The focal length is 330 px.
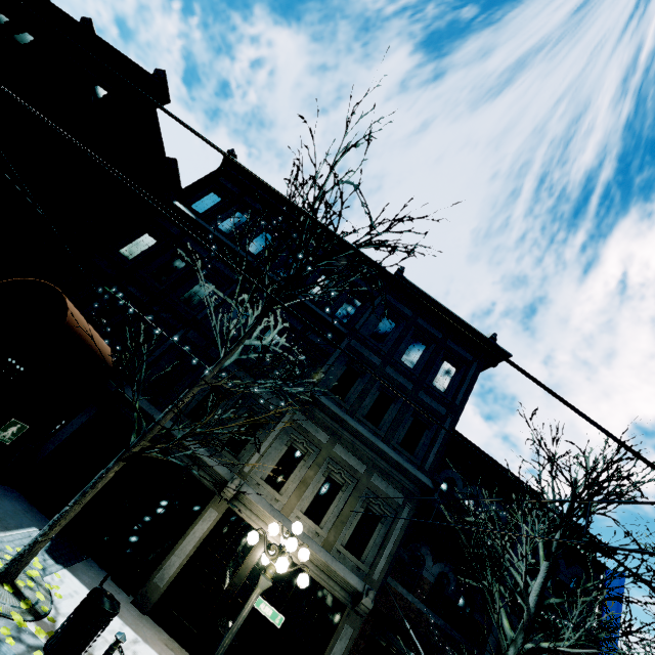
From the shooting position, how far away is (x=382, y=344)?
1377 cm

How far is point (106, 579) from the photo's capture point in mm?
7961

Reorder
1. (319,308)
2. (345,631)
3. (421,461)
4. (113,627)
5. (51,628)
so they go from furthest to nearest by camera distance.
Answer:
1. (319,308)
2. (421,461)
3. (345,631)
4. (113,627)
5. (51,628)

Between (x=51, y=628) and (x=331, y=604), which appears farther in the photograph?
(x=331, y=604)

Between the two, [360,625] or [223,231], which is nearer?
[360,625]

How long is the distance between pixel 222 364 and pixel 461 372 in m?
10.4

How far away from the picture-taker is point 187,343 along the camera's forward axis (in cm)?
1197

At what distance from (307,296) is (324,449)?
251 inches

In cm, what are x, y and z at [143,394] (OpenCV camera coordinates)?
(-617, 225, 1101)

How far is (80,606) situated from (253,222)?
13.6 meters

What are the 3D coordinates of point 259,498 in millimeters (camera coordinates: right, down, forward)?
(-2059, 5185, 9906)

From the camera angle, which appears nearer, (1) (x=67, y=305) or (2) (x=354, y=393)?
(1) (x=67, y=305)

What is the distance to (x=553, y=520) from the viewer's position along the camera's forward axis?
12.4 meters

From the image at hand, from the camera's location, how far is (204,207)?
15117 mm

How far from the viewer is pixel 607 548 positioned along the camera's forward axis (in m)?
3.03

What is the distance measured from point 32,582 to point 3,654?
1.97 meters

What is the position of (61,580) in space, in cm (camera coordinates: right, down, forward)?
(-573, 547, 707)

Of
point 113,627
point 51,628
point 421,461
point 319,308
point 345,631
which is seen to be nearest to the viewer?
point 51,628

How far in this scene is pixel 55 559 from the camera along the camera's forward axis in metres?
7.60

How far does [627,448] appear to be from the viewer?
2.09 meters

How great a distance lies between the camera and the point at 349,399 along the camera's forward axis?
12375 mm

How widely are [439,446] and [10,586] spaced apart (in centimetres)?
1168

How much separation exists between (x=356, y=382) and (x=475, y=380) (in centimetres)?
538
